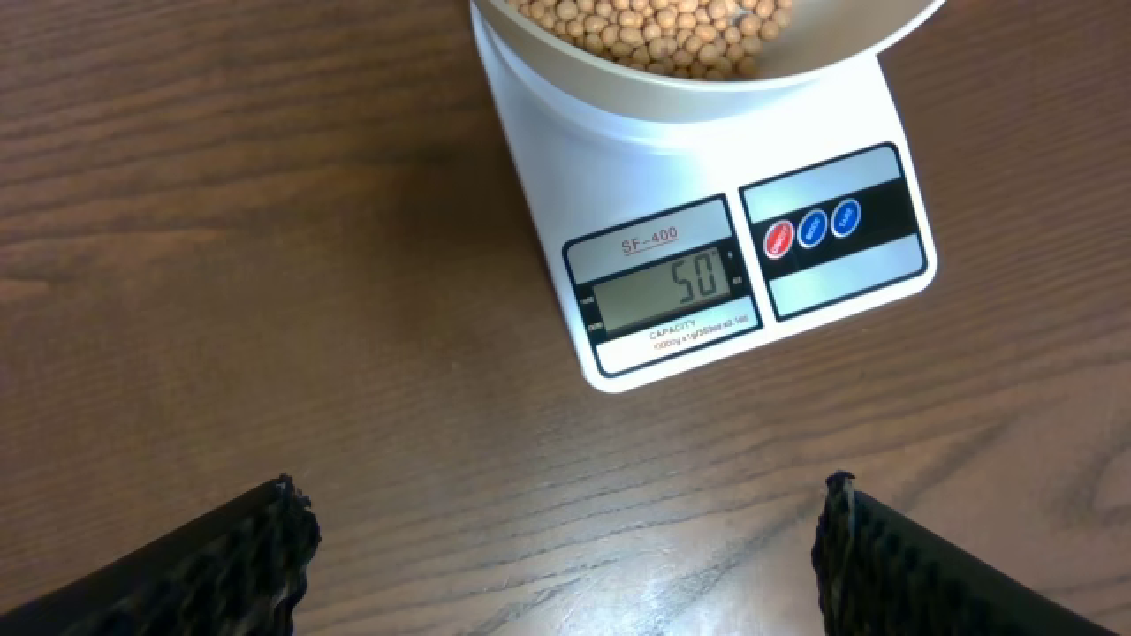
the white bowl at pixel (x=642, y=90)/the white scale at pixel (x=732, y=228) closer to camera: white bowl
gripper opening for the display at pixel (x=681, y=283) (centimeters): 2.0
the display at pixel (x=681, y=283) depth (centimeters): 22.3
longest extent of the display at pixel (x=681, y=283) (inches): 2.0
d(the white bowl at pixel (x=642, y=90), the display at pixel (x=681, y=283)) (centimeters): 8.9
